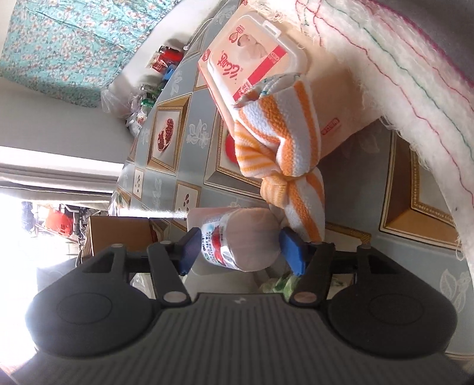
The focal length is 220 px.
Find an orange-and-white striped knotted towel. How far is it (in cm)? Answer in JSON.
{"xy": [277, 136], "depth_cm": 11.3}
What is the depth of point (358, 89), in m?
0.12
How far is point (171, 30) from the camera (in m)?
1.28
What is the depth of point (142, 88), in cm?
160.0
